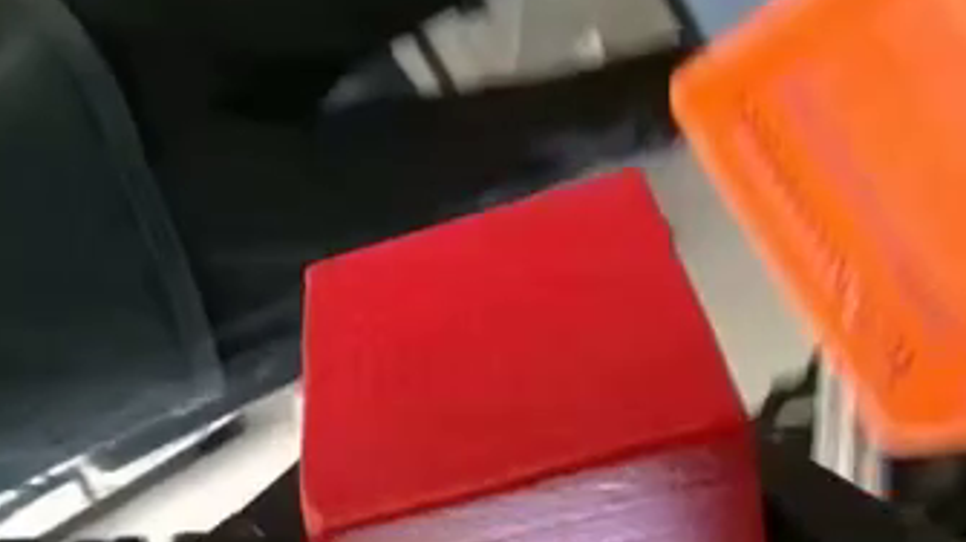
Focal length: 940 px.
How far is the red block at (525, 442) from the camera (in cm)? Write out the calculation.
Actual size ≈ 3.0 cm
Opposite edges: (304, 497), (735, 390)
Size in the image = √((735 − 304)² + (497 − 390)²) = 444 px
Distance from the camera = focal length × actual size / size in the image = 940 × 3.0 / 444 = 6.4 cm
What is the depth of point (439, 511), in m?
0.061
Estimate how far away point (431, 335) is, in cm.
6.9
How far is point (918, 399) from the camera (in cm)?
32.8
